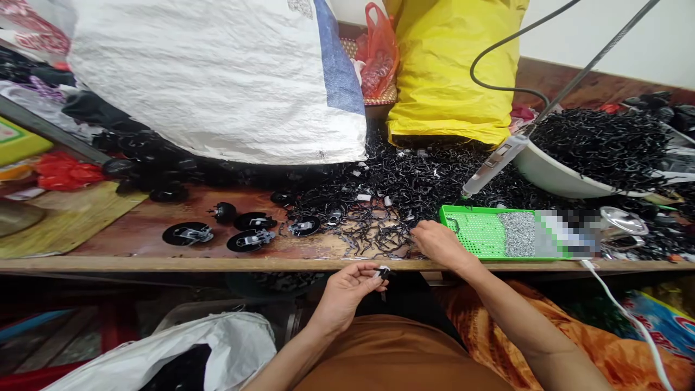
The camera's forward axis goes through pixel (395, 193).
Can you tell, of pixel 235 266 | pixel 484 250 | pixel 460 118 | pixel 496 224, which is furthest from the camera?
pixel 460 118

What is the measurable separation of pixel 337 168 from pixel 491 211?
1.308 feet

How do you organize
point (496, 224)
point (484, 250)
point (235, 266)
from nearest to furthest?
point (235, 266) < point (484, 250) < point (496, 224)

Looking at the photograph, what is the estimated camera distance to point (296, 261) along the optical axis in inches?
11.43

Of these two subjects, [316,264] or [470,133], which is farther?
[470,133]

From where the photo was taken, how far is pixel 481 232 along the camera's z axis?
1.258 ft

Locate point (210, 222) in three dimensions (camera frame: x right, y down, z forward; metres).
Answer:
(-0.349, 0.072, 0.325)

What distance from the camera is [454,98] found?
44.8 cm

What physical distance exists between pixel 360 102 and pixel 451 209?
376 mm

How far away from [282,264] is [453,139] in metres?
0.533

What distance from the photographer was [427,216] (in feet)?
1.226

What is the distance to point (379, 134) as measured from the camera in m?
0.532

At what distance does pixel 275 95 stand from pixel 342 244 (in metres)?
0.365

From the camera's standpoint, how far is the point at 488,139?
436mm

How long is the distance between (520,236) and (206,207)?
653mm

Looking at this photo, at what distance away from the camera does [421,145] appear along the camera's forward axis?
1.598 feet

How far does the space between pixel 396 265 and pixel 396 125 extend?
439 mm

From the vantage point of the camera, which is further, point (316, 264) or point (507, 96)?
point (507, 96)

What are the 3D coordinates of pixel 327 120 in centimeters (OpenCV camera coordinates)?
(-13.5, -19.0, 34.1)

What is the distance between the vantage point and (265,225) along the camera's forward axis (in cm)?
31.2

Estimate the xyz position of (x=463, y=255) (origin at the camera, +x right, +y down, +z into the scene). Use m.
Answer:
(0.098, 0.119, 0.250)

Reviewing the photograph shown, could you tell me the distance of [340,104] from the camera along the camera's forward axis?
13.76 inches

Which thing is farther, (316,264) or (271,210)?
(271,210)
